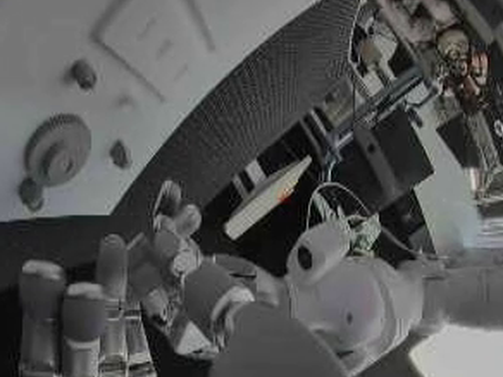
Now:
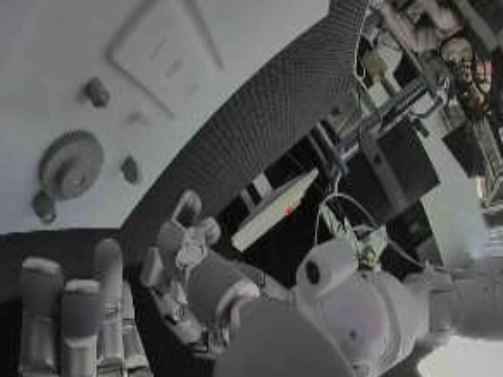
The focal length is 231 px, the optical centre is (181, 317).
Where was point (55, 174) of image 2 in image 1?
[42, 160]
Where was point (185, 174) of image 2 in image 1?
[175, 159]
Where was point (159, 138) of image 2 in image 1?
[148, 122]
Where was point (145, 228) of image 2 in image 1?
[134, 214]
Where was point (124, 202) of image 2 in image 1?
[114, 187]
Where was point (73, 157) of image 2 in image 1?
[60, 141]
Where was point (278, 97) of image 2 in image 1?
[270, 81]
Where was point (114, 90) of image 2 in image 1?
[101, 71]
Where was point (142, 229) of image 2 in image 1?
[131, 216]
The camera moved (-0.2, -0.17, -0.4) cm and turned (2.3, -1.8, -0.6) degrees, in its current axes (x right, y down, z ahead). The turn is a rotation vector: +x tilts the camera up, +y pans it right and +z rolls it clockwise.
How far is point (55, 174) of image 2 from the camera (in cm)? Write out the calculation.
Match in image 1: (42, 160)
Lens distortion: too large to triangulate
Estimated depth ≈ 16.1 cm
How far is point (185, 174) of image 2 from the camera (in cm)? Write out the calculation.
Match in image 1: (175, 159)
Lens distortion: too large to triangulate
Estimated depth ≈ 34.8 cm
